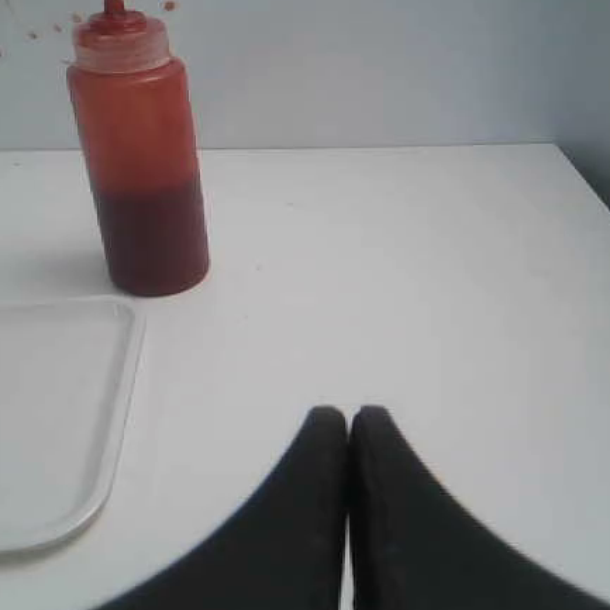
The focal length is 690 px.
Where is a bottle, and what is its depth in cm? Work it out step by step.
Pixel: (127, 81)
Edge pixels: (84, 152), (193, 129)
Span in pixels = √((193 − 84)² + (152 − 129)²) = 111 px
True span ≈ 6.9 cm
Depth = focal length × true span / span in pixels = 690 × 6.9 / 111 = 42.9 cm
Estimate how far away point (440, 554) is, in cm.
7.1
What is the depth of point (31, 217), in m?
0.575
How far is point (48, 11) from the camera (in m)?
0.618
